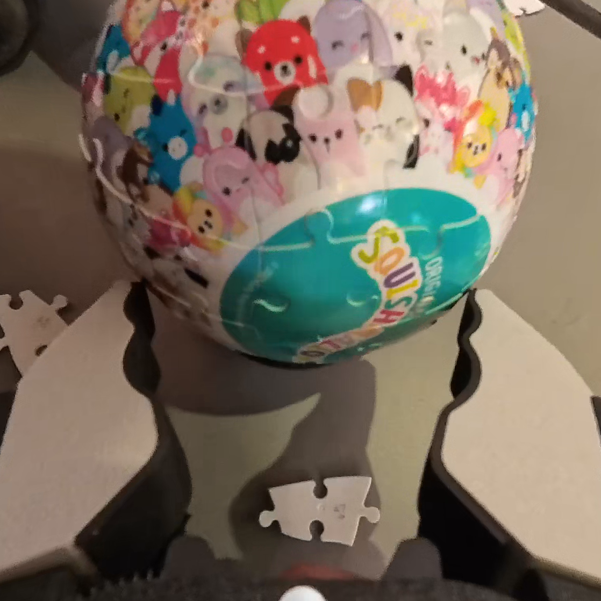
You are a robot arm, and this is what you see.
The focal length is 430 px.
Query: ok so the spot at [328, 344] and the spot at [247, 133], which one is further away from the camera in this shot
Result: the spot at [328, 344]
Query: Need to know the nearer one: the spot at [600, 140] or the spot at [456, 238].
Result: the spot at [456, 238]
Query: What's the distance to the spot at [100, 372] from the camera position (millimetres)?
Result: approximately 89 mm
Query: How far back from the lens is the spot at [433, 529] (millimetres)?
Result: approximately 72 mm
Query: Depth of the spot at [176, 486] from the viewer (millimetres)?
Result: approximately 75 mm
